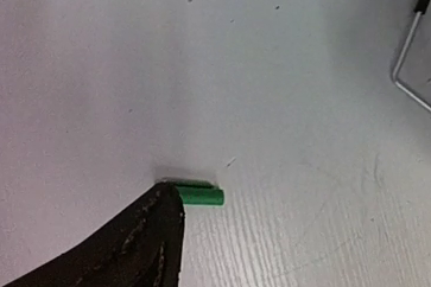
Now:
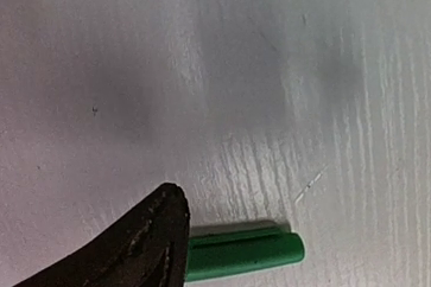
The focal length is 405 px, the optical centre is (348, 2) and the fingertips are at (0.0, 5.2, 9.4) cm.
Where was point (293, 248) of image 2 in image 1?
[217, 195]
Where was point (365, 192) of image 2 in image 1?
[259, 176]
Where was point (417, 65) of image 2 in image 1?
[281, 109]
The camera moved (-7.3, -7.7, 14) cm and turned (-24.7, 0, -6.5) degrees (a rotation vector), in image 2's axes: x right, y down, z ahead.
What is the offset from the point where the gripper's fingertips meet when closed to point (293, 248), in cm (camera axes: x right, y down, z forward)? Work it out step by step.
In image 1: (217, 195)
Lens distortion: noticeable, but triangulation still works here
Without the rotation = (217, 195) rotated by (24.7, 0, 6.5) degrees = (219, -6)
Shift in y = -6 - 248 = -254 px
Pixels from centre = -6 - 2 = -8 px
Depth = (focal length * move down - pixels from centre * move ahead) / shift = (405 * (-7.7) - (-8) * 14) / (-254) = (-3118.5 - (-112)) / (-254) = -3006.5 / (-254) = 11.8 cm
Right of the camera: about -1.8 cm
Down from the camera: about 8.2 cm
From the fingertips = (right, down, depth) - fingertips = (-1.8, 8.2, 11.8) - (0.0, 5.2, 9.4) = (-1.8, 3.0, 2.4) cm
Is that point where the fingertips would close? no
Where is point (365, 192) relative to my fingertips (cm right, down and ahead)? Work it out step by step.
In image 1: (259, 176)
Lens distortion: noticeable, but triangulation still works here
Without the rotation = (259, 176) rotated by (24.7, 0, 6.5) degrees = (258, -18)
Shift in y = -18 - 192 = -210 px
Pixels from centre = -18 - 2 = -20 px
Depth = (focal length * move down - pixels from centre * move ahead) / shift = (405 * (-7.7) - (-20) * 14) / (-210) = (-3118.5 - (-280)) / (-210) = -2838.5 / (-210) = 13.5 cm
Right of the camera: about 0.6 cm
Down from the camera: about 6.9 cm
From the fingertips = (right, down, depth) - fingertips = (0.6, 6.9, 13.5) - (0.0, 5.2, 9.4) = (0.6, 1.7, 4.1) cm
Is that point where the fingertips would close? no
